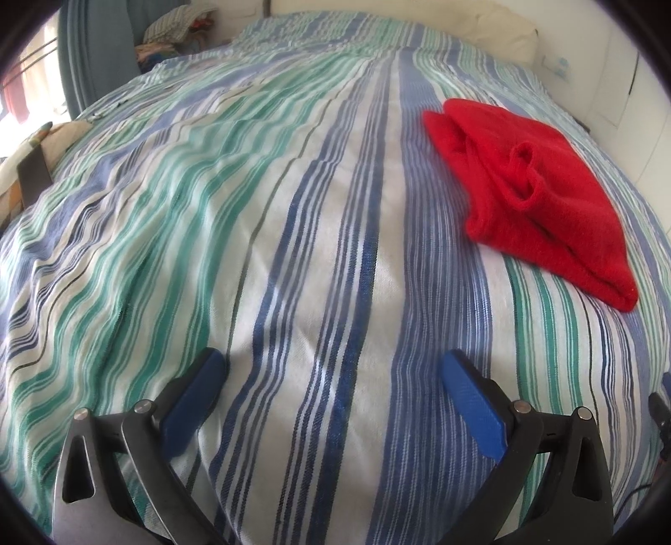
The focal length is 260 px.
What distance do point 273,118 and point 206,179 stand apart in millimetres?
102

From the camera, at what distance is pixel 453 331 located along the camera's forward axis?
0.313 feet

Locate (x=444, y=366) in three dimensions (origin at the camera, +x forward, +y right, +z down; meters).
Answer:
(0.086, 0.042, 0.033)

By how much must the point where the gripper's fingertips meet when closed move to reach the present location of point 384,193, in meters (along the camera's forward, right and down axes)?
(0.009, 0.030, -0.082)

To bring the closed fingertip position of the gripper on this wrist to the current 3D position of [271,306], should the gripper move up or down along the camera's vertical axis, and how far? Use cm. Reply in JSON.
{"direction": "up", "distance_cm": 2.3}

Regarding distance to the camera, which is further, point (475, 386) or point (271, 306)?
point (271, 306)

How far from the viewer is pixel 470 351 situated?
91mm

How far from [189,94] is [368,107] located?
0.287 metres

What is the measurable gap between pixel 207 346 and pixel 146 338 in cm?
3.0

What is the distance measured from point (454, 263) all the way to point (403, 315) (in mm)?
41

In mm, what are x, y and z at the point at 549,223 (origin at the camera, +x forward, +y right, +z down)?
(106, 124, -30)

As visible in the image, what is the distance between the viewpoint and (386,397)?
0.081m

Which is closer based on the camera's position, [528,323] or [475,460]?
[475,460]

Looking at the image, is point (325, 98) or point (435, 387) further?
point (325, 98)

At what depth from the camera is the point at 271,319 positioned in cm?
9.5

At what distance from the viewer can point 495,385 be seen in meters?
0.067

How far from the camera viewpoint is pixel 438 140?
181 millimetres

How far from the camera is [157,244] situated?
0.113 meters

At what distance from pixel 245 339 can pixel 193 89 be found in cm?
43.9

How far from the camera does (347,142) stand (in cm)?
17.2

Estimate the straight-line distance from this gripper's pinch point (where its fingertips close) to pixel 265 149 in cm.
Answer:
13.6

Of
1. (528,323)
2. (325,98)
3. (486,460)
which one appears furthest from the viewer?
(325,98)

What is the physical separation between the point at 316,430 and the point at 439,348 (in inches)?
2.15

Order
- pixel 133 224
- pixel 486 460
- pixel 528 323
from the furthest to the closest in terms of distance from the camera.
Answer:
pixel 133 224 → pixel 528 323 → pixel 486 460

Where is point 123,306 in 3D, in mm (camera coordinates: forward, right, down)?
(93, -98, 14)

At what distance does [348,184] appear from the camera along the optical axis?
14.2 centimetres

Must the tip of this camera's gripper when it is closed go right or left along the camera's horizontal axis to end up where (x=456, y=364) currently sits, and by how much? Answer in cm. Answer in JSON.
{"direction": "right", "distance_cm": 4.4}
